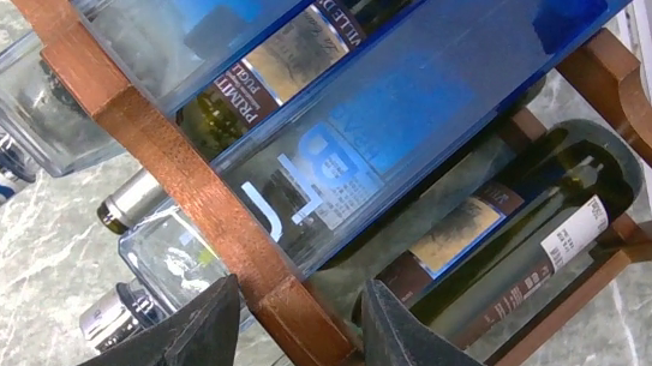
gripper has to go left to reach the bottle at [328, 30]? no
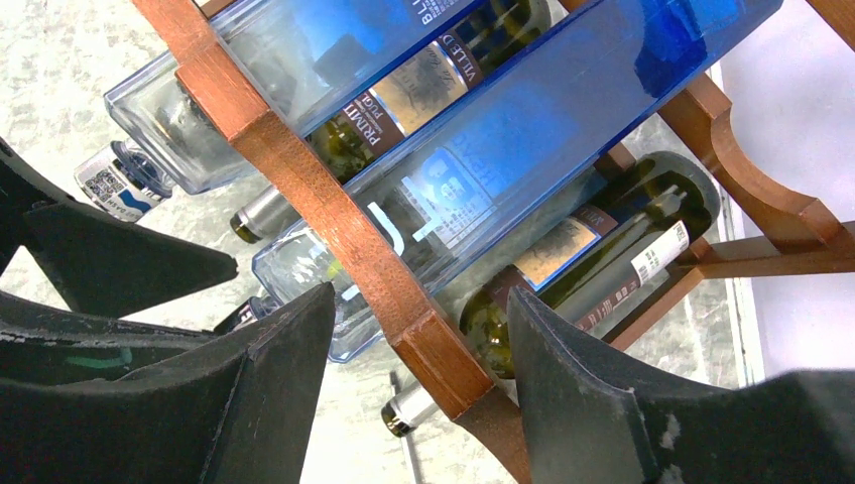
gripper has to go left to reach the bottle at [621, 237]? no
